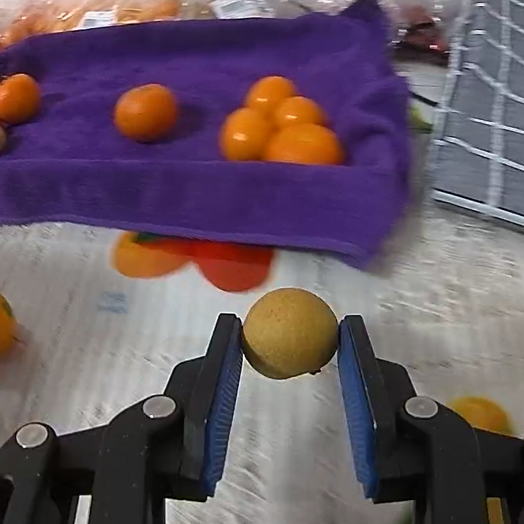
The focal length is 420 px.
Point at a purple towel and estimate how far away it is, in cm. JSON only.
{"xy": [66, 167], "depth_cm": 19.8}
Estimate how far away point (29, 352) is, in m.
0.162
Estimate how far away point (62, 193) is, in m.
0.203
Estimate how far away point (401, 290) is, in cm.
19.2
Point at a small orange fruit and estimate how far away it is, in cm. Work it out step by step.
Pixel: (309, 145)
Edge pixels: (269, 142), (341, 145)
Size in pixels = sqrt((341 - 269)^2 + (145 - 142)^2) = 72 px
Real size: about 3.7 cm
Distance from the camera = focal length * real size / size in pixels = 420 * 3.7 / 72 = 21.6 cm
